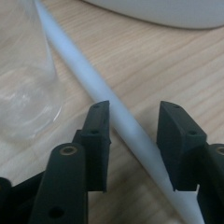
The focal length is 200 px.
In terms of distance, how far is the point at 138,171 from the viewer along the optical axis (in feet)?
0.342

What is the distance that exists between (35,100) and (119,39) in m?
0.073

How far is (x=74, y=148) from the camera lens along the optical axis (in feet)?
0.227

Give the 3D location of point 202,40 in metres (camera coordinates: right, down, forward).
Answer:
(0.061, -0.048, 0.135)

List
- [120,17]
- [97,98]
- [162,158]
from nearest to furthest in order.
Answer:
[162,158]
[97,98]
[120,17]

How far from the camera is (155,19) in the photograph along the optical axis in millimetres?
135

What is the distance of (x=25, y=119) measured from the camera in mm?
99

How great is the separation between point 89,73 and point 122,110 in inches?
1.20

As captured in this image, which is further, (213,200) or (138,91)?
(138,91)

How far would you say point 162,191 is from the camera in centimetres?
10.0

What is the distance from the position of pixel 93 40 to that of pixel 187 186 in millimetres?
106

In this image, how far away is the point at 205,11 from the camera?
0.403 feet

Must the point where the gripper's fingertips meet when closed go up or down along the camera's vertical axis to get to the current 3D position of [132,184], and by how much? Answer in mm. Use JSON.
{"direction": "down", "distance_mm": 29}

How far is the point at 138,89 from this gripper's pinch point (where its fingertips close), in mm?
24

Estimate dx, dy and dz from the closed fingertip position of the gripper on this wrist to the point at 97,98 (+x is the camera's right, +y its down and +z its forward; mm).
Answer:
(-20, -15, 2)

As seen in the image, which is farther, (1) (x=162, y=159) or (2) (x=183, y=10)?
(2) (x=183, y=10)

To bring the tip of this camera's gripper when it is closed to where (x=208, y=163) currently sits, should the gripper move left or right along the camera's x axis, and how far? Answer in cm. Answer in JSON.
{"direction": "right", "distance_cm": 1.9}

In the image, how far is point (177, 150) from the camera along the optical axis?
0.073 metres

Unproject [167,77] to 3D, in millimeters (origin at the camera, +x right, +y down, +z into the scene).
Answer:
(34, -22, 125)

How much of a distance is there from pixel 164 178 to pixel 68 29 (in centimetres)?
11.4

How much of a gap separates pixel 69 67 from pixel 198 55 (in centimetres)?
8.3

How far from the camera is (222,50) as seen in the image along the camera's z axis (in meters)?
0.132

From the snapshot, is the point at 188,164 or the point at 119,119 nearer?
the point at 188,164

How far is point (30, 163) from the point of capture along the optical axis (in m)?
0.107

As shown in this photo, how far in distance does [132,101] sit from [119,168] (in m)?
0.039

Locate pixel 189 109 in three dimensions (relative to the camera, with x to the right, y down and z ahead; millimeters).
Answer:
(45, -1, 116)

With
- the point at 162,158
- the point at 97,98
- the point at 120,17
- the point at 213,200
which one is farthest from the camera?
the point at 120,17
